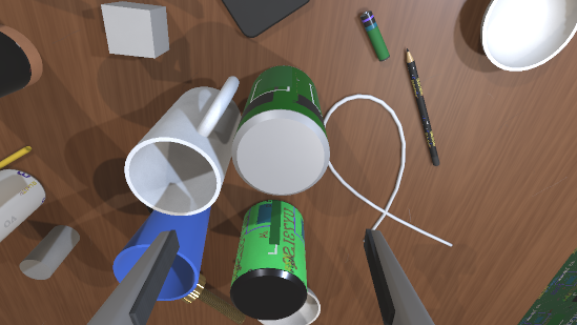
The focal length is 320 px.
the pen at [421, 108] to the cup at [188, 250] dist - 0.260 metres
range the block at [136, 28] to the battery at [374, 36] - 0.196 metres
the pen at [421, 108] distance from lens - 0.312 metres
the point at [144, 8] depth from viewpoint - 0.248 metres
